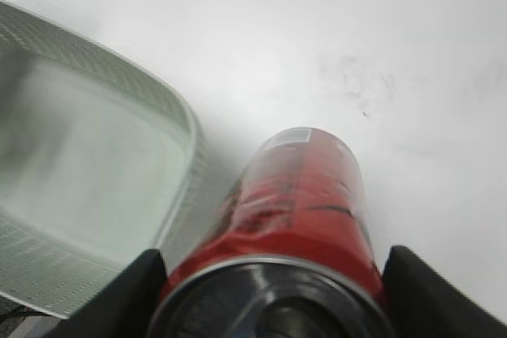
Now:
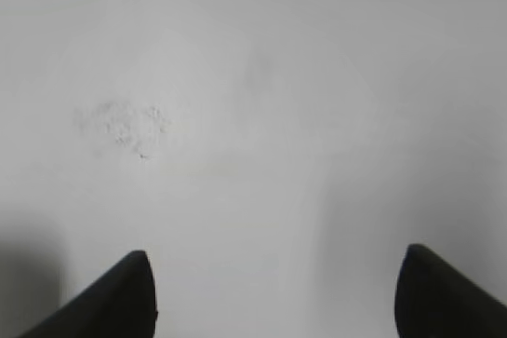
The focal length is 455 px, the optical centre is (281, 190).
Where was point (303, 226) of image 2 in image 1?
[482, 225]
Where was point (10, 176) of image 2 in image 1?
[246, 91]
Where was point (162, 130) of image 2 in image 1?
[390, 97]
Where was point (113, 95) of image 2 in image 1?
[360, 54]
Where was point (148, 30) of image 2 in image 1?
[413, 10]
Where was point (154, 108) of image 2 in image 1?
[391, 76]
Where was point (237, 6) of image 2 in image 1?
[498, 16]
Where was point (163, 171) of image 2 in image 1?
[376, 132]
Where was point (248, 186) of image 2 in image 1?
[446, 171]
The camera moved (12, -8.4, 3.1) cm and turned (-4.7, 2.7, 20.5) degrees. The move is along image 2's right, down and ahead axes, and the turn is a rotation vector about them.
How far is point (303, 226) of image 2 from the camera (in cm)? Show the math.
In image 1: (482, 225)
Lens distortion: small
Corrected for the turn = (482, 225) rotated by (4.7, -2.7, -20.5) degrees = (451, 120)
Disparity in x = 451 - 303 = 148 px
Pixels from centre = 451 - 281 = 170 px
Depth = (focal length · move right - pixels from centre · move ahead) / disparity = (455 · 12 - 170 · 3.1) / 148 = (5460 - 527) / 148 = 4933 / 148 = 33.3 cm
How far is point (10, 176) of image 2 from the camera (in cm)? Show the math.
In image 1: (246, 91)
Lens distortion: small
Corrected for the turn = (246, 91) rotated by (4.7, -2.7, -20.5) degrees = (184, 74)
Disparity in x = 184 - 10 = 174 px
Pixels from centre = 184 - 281 = -97 px
Depth = (focal length · move right - pixels from centre · move ahead) / disparity = (455 · 12 - (-97) · 3.1) / 174 = (5460 - (-300.7)) / 174 = 5760.7 / 174 = 33.1 cm
